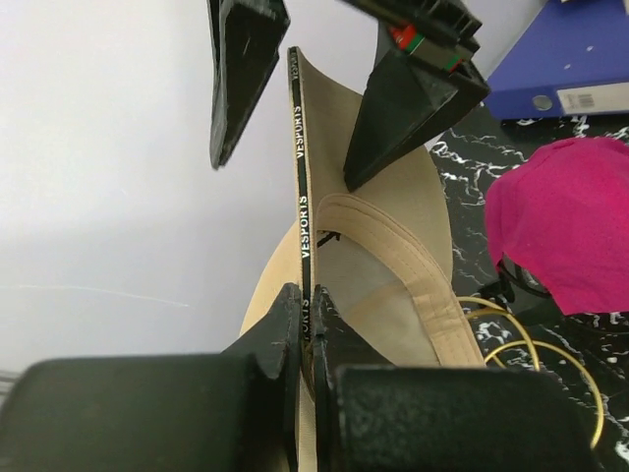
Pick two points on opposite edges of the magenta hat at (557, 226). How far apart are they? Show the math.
Actual size ~ 13.7 cm
Edges: (557, 142), (557, 303)
Size in the image = 303 - 142 = 161 px
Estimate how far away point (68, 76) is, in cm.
45.9
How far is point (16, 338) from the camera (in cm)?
59.4
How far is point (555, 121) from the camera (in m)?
0.58
